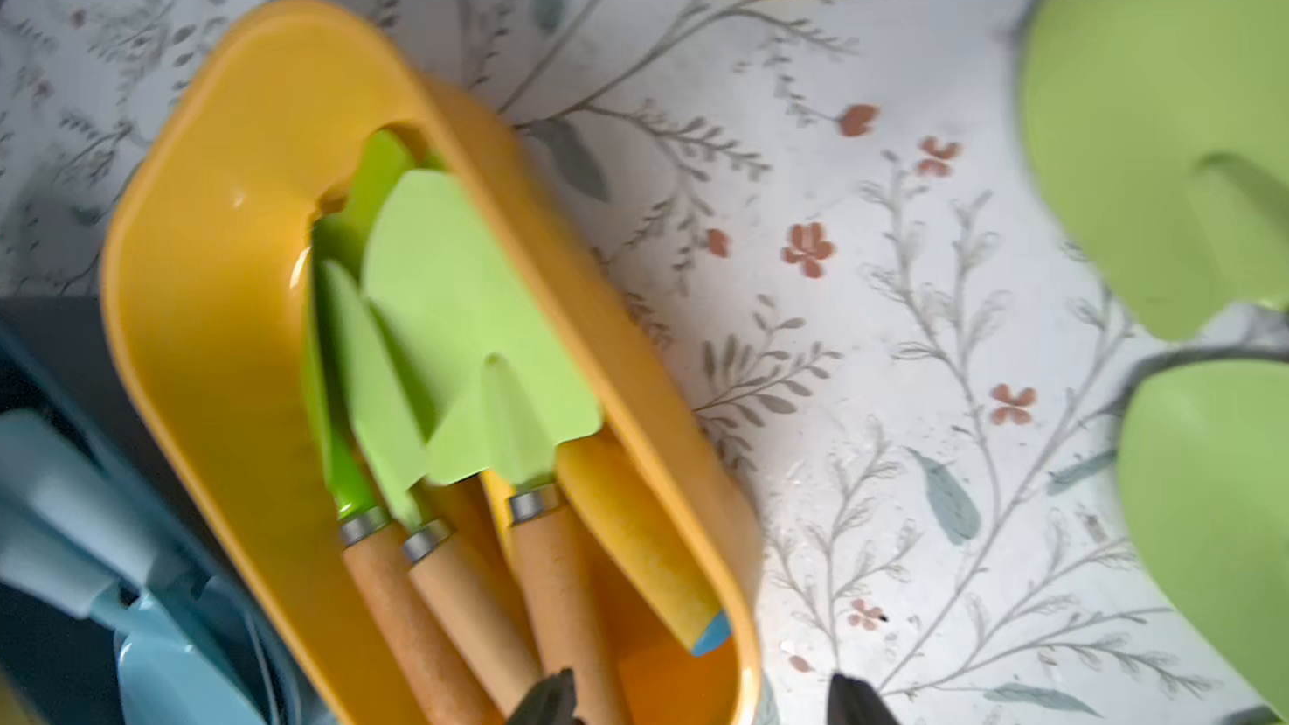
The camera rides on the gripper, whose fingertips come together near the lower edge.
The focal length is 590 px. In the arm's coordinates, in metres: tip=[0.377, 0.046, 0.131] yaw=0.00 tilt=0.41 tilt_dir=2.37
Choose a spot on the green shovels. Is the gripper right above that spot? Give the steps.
Green shovels: at (1210, 125)
Spot straight below the gripper: (814, 467)
Offset right in the image ≈ 0.102 m
Offset up in the image ≈ 0.101 m
Image right, in the arm's axes = (cos(yaw), sin(yaw)) = (cos(0.00), sin(0.00)) = (1.000, 0.000)
Image up, in the arm's axes = (-sin(yaw), cos(yaw)) = (0.000, 1.000)
Move = offset right × image right + offset up × image up = 0.102 × (1.000, 0.000) + 0.101 × (0.000, 1.000) = (0.102, 0.101) m
Goal = tip + move = (0.377, 0.046) + (0.102, 0.101) = (0.479, 0.147) m
Length of the move = √(0.102² + 0.101²) = 0.144 m
Lined up (within 0.02 m)? 0.144 ≥ 0.02, so no
